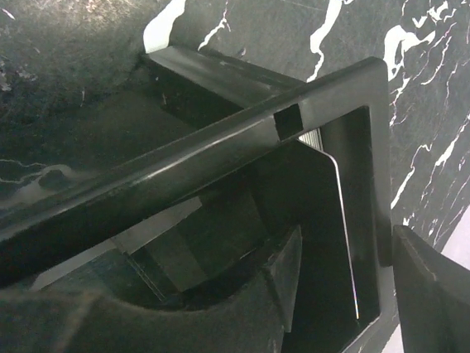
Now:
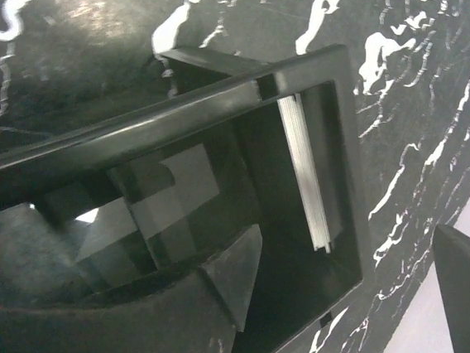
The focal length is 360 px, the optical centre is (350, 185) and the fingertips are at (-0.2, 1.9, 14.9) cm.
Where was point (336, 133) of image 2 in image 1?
[363, 161]
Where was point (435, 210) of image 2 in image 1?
[441, 210]
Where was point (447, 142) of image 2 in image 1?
[458, 142]
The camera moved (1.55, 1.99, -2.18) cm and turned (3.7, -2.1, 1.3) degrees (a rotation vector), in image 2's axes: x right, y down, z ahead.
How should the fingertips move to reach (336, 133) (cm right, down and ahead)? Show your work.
Match in image 1: (363, 161)
Lens distortion: small
Without the rotation = (363, 161) rotated by (-3.7, 2.1, -1.3) degrees = (376, 184)
Shift in y = 184 - 133 = 51 px
Pixels from centre = 184 - 185 = -1 px
Depth = (focal length * move down - pixels from centre * move ahead) / shift = (360 * 1.99 - (-1) * (-2.18)) / 51 = (716.4 - 2.18) / 51 = 714.22 / 51 = 14.0 cm
Right of the camera = (x - centre x) * depth / focal length = (336 - 350) * 14.0 / 360 = -0.5 cm
Down from the camera = (y - centre y) * depth / focal length = (133 - 185) * 14.0 / 360 = -2.0 cm
Offset = (right, down, depth) - fingertips = (-0.5, -2.0, 14.0) - (-0.2, 1.9, 14.9) = (-0.3, -3.9, -0.9) cm
If I closed now, would that point be between the fingertips? no
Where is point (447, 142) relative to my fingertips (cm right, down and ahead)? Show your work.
Match in image 1: (458, 142)
Lens distortion: small
Without the rotation = (458, 142) rotated by (-3.7, 2.1, -1.3) degrees = (471, 162)
Shift in x = 471 - 447 = 24 px
Pixels from centre = 471 - 350 = 121 px
Depth = (focal length * move right - pixels from centre * move ahead) / shift = (360 * 1.55 - 121 * (-2.18)) / 24 = (558 - (-263.78)) / 24 = 821.78 / 24 = 34.2 cm
Right of the camera = (x - centre x) * depth / focal length = (447 - 350) * 34.2 / 360 = 9.2 cm
Down from the camera = (y - centre y) * depth / focal length = (142 - 185) * 34.2 / 360 = -4.1 cm
Offset = (right, down, depth) - fingertips = (9.2, -4.1, 34.2) - (-0.2, 1.9, 14.9) = (9.4, -6.0, 19.3) cm
If I closed now, would that point be between the fingertips? no
